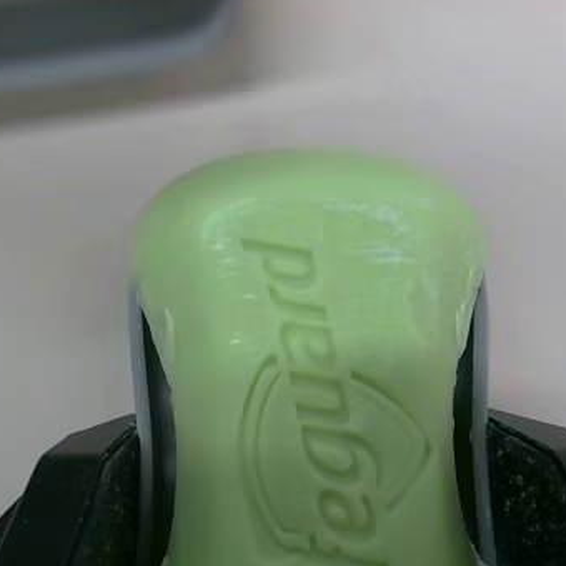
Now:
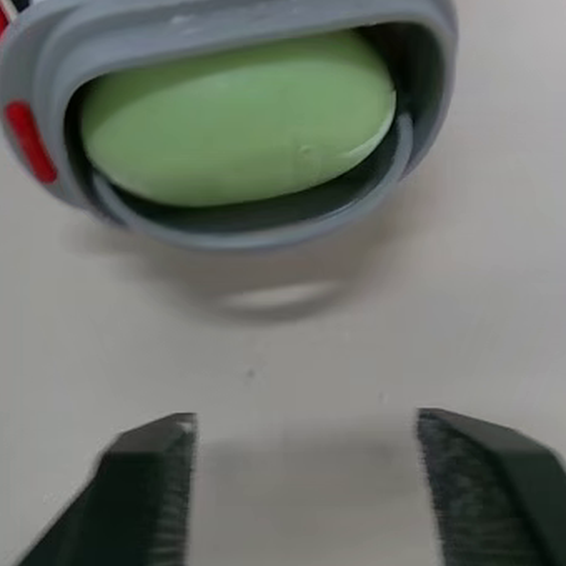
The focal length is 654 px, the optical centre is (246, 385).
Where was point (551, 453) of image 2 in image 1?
on the gripper
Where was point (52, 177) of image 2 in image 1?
moved
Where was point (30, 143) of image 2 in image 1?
moved
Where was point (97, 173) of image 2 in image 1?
moved
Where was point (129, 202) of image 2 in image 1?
moved
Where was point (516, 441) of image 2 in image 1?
on the gripper
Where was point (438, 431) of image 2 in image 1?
on the gripper
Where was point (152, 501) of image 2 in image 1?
on the gripper
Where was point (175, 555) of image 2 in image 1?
on the gripper
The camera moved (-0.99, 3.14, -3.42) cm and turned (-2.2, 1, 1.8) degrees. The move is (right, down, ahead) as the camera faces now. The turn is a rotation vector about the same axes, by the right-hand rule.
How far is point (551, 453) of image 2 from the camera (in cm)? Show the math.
In image 1: it moves with the camera, so can't triangulate
Depth by eye ≈ 7.7 cm
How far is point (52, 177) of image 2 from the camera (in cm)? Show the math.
In image 1: it moved, so can't triangulate
Depth by eye ≈ 10.2 cm
